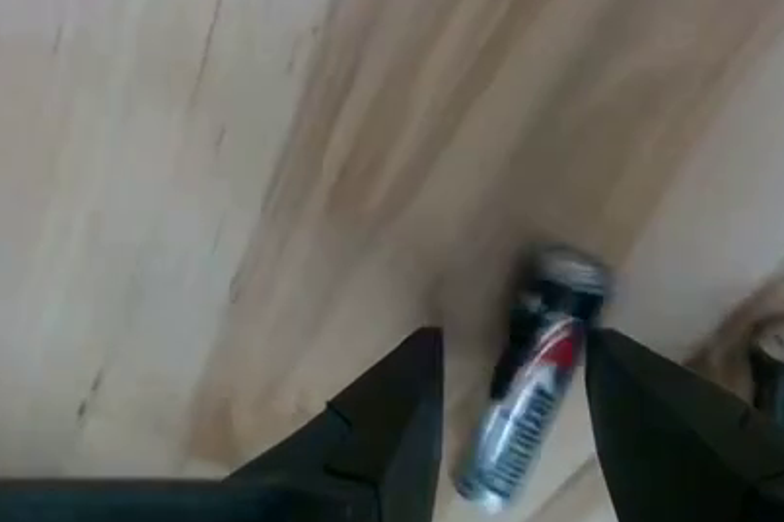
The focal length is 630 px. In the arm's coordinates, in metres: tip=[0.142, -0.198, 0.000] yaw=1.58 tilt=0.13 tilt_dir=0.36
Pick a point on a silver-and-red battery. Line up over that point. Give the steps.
Silver-and-red battery: pixel (561, 289)
Where the gripper would land: (511, 366)
Gap right in the picture: about 0.007 m
Gap up in the picture: about 0.016 m
Picture right, in the arm's axes = (cos(yaw), sin(yaw)) = (cos(1.58), sin(1.58)) = (-0.009, 1.000)
Picture up, in the arm's axes = (-sin(yaw), cos(yaw)) = (-1.000, -0.009)
Move = gap right * picture right + gap up * picture up = 0.007 * (-0.009, 1.000) + 0.016 * (-1.000, -0.009) = (-0.016, 0.007) m
Target = tip + move = (0.142, -0.198) + (-0.016, 0.007) = (0.126, -0.191) m
Distance to move = sqrt((-0.016)^2 + 0.007^2) = 0.017 m
Lined up already (within 0.02 m)? 0.017 < 0.02, so yes
